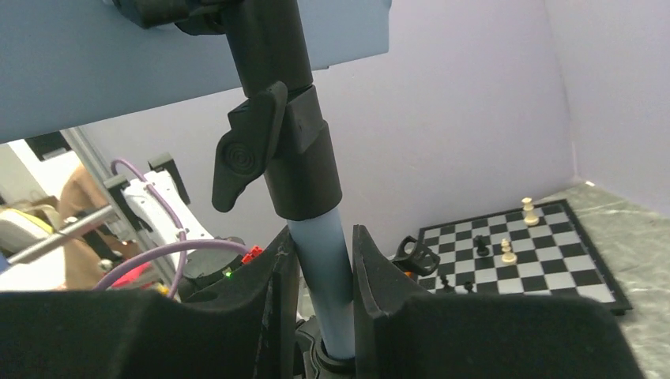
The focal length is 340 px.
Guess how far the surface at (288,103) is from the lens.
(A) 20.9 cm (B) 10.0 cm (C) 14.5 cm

B

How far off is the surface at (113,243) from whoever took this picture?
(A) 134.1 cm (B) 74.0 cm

A

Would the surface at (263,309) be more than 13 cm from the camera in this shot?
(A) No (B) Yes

A

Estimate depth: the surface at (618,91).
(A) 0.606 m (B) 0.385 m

A

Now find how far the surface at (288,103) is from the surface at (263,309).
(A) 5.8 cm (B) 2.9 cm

A

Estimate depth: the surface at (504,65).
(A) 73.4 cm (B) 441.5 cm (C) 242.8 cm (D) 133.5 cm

A

